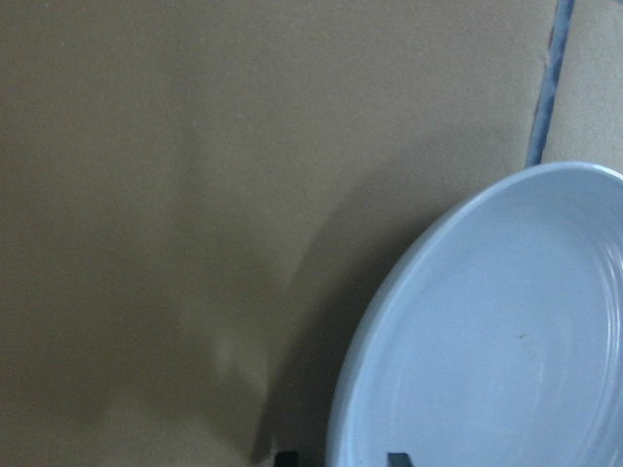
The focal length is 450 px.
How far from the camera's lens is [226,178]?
0.14 metres

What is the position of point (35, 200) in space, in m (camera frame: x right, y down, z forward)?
(-0.071, -0.009, 0.117)

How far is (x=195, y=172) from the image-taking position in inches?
5.26

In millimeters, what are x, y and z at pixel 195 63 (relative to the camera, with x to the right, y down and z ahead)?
(-33, -49, 130)

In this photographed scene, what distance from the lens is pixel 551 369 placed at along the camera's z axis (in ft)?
0.70

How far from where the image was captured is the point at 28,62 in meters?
0.11

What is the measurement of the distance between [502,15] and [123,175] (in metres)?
0.15

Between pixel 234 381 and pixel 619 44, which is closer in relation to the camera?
pixel 234 381

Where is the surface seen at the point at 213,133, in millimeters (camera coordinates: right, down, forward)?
(-29, -30, 135)

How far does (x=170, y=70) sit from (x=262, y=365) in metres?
0.10

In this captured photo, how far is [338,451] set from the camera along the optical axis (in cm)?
15.6

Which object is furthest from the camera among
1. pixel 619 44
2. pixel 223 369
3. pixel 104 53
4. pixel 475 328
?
pixel 619 44

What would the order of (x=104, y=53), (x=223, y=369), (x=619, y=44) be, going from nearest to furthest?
(x=104, y=53) → (x=223, y=369) → (x=619, y=44)

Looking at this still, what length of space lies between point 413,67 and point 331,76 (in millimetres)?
34

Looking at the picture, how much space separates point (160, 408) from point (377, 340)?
73 millimetres

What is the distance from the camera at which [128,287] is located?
0.13m

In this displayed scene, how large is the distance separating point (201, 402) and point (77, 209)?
0.228ft

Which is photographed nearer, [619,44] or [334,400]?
[334,400]

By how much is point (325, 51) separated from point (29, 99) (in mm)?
86

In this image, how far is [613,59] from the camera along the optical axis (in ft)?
0.69

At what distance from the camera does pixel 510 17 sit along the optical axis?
18.0cm

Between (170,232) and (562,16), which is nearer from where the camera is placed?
(170,232)

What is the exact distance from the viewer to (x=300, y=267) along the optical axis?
0.501ft
